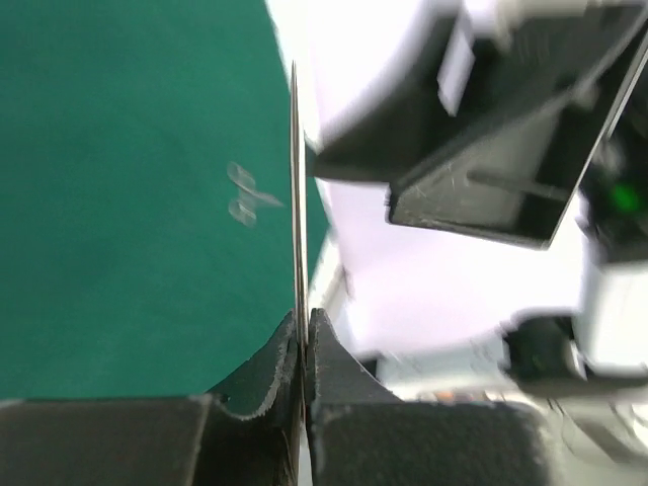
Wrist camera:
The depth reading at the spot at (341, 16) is 68.0 cm.
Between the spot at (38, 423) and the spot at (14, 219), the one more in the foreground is the spot at (38, 423).
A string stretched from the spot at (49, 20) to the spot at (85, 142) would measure 7.2 cm.
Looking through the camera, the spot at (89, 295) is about 26.6 cm away.
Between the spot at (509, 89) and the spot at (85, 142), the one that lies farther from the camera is the spot at (85, 142).
